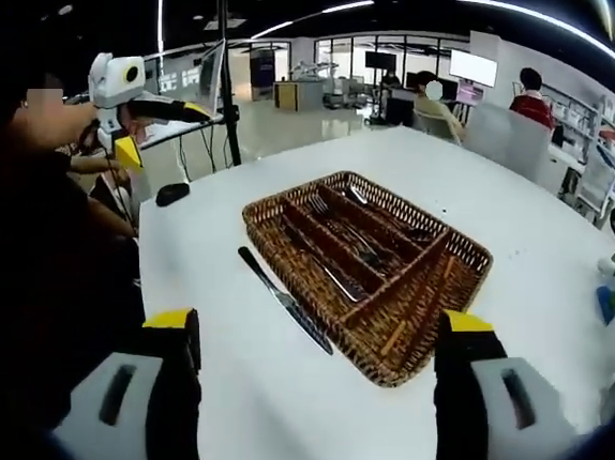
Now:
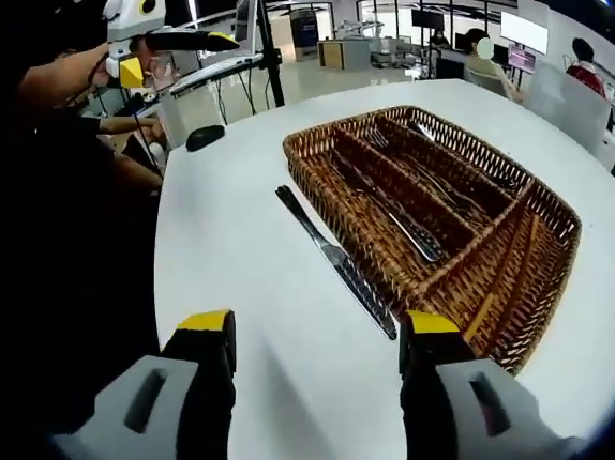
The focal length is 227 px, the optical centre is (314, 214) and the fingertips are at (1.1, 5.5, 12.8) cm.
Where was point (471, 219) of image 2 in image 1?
[388, 268]
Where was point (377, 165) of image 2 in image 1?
[315, 230]
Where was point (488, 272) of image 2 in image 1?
[402, 305]
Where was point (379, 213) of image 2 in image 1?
[317, 268]
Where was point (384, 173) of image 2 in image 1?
[320, 237]
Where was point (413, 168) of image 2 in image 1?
[345, 228]
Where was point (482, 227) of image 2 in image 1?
[393, 274]
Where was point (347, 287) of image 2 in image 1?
[296, 322]
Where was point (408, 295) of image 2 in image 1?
[334, 325]
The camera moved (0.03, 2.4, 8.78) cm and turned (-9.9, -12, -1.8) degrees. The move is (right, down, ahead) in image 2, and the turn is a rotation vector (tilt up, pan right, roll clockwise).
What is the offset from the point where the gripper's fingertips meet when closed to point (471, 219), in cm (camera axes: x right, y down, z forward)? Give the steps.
Match in image 1: (388, 268)
Lens distortion: too large to triangulate
Depth ≈ 21.5 cm
Right of the camera ≈ 18.1 cm
Down from the camera ≈ 0.6 cm
From the fingertips = (right, down, depth) - fingertips = (18.1, 0.6, 21.5) - (1.1, 5.5, 12.8) = (17.0, -4.9, 8.7) cm
If I closed now, would that point be between the fingertips? no
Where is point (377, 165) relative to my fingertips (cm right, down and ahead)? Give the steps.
Match in image 1: (315, 230)
Lens distortion: too large to triangulate
Depth ≈ 25.7 cm
Right of the camera ≈ 7.5 cm
Down from the camera ≈ -5.9 cm
From the fingertips = (right, down, depth) - fingertips = (7.5, -5.9, 25.7) - (1.1, 5.5, 12.8) = (6.4, -11.4, 12.9) cm
If I closed now, would that point be between the fingertips? no
